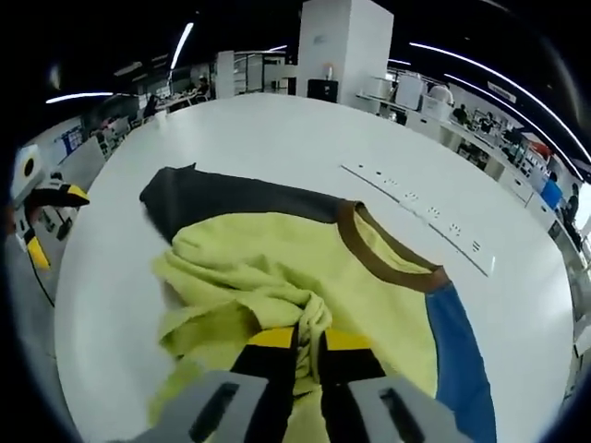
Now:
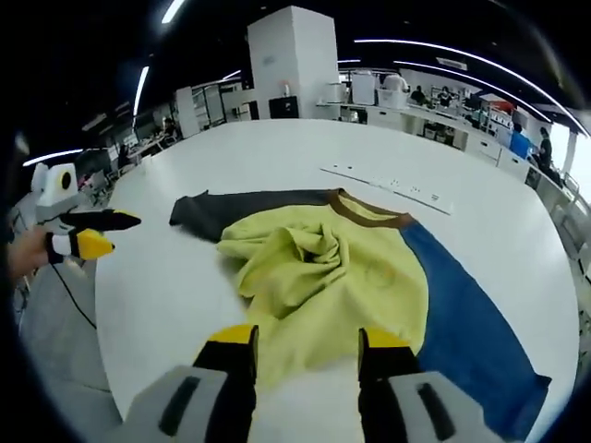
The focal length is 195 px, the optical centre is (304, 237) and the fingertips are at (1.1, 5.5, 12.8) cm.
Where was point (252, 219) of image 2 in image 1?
[221, 224]
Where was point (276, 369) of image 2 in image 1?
out of view
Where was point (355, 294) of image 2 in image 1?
[317, 424]
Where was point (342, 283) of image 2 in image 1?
[303, 408]
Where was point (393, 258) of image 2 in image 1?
[401, 351]
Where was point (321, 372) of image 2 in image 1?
out of view
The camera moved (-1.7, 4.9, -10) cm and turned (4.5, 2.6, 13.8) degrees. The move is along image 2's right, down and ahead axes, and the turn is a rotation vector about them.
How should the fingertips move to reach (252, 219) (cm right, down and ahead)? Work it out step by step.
In image 1: (221, 224)
Lens distortion: small
Without the rotation = (221, 224) rotated by (-4.5, -2.6, -13.8) degrees = (211, 261)
Shift in y = 261 - 219 = 42 px
Pixels from centre = 261 - 237 = 24 px
Depth = (focal length · move down - pixels from centre · move ahead) / shift = (195 · 4.9 - 24 · (-10)) / 42 = (955.5 - (-240)) / 42 = 1195.5 / 42 = 28.5 cm
Right of the camera ≈ -7.8 cm
Down from the camera ≈ -2.7 cm
Offset = (right, down, depth) - fingertips = (-7.8, -2.7, 28.5) - (1.1, 5.5, 12.8) = (-8.9, -8.2, 15.7) cm
Between the fingers? no
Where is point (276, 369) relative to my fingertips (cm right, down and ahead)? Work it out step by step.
In image 1: out of view, so can't triangulate
Depth by eye ≈ 14.0 cm
Right of the camera ≈ -2.4 cm
Down from the camera ≈ 11.5 cm
Offset = (right, down, depth) - fingertips = (-2.4, 11.5, 14.0) - (1.1, 5.5, 12.8) = (-3.5, 6.0, 1.2) cm
Between the fingers? no
